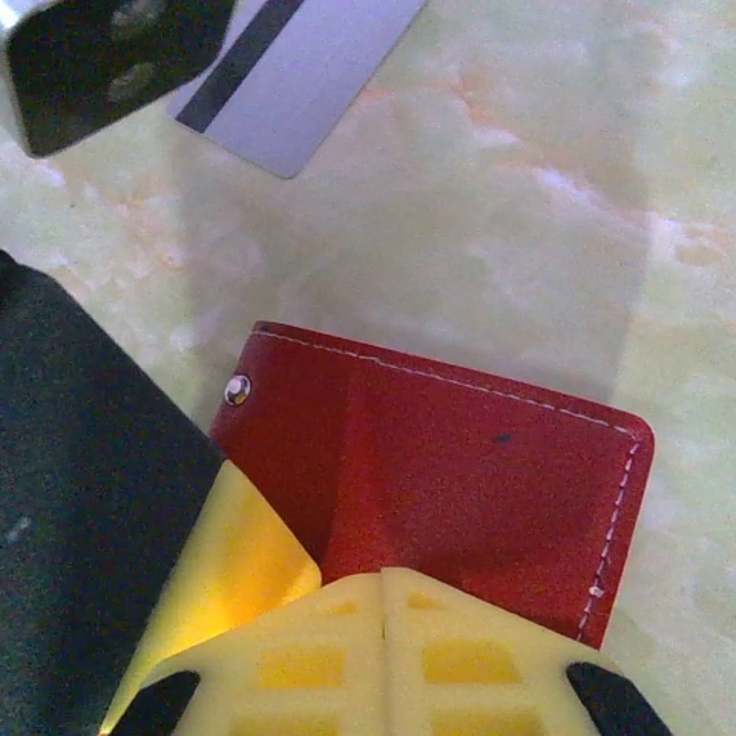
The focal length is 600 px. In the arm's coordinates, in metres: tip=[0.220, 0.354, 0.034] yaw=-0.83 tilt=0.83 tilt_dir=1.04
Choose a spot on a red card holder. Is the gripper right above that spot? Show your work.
Red card holder: at (491, 483)
Going straight down, the gripper lands at: (419, 599)
Offset right in the picture ≈ 0.017 m
Offset up in the picture ≈ 0.018 m
Picture right, in the arm's axes = (cos(yaw), sin(yaw)) = (cos(-0.83), sin(-0.83)) = (0.675, -0.738)
Picture up, in the arm's axes = (-sin(yaw), cos(yaw)) = (0.738, 0.675)
Move = offset right × picture right + offset up × picture up = 0.017 × (0.675, -0.738) + 0.018 × (0.738, 0.675) = (0.025, 0.000) m
New position = tip + move = (0.220, 0.354) + (0.025, 0.000) = (0.245, 0.354) m
Length of the move = √(0.025² + 0.000²) = 0.025 m
Lined up (within 0.02 m)? 0.025 ≥ 0.02, so no
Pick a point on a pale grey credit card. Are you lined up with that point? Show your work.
Pale grey credit card: at (296, 62)
Going straight down, the gripper lands at: (419, 599)
Offset right in the picture ≈ -0.028 m
Offset up in the picture ≈ 0.140 m
Picture right, in the arm's axes = (cos(yaw), sin(yaw)) = (cos(-0.83), sin(-0.83)) = (0.675, -0.738)
Picture up, in the arm's axes = (-sin(yaw), cos(yaw)) = (0.738, 0.675)
Move = offset right × picture right + offset up × picture up = -0.028 × (0.675, -0.738) + 0.140 × (0.738, 0.675) = (0.084, 0.115) m
New position = tip + move = (0.220, 0.354) + (0.084, 0.115) = (0.304, 0.469) m
Length of the move = √(0.084² + 0.115²) = 0.142 m
Lined up (within 0.02 m)? 0.142 ≥ 0.02, so no
